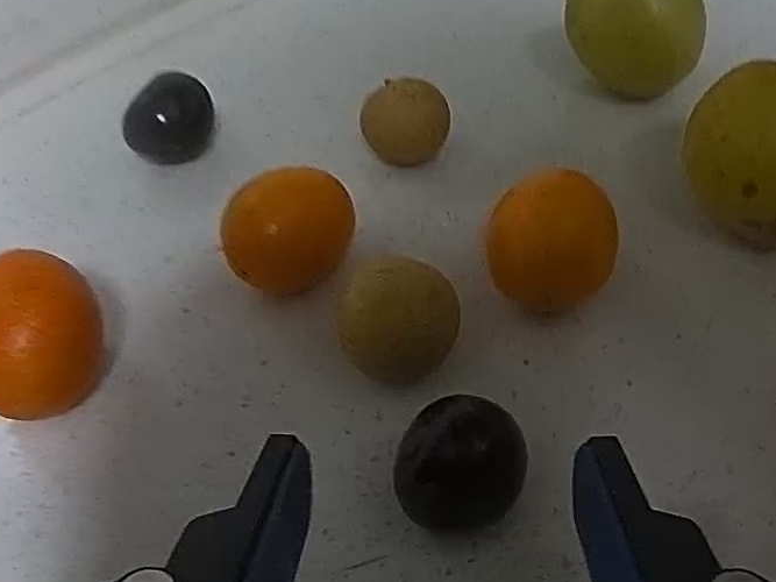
**Question:** Is a gripper opening of 40 mm wide enough to fit around the dark round fruit at (458, 476)? Yes or no?
**Answer:** Yes.

**Question:** Would a person carrying the dark round fruit at (458, 476) over to the orange at (26, 313) have to move it toward the right or the left side of the photo?
**Answer:** Left.

**Question:** Is the orange at (26, 313) down or up from the dark round fruit at (458, 476) as it appears in the image?
**Answer:** Up.

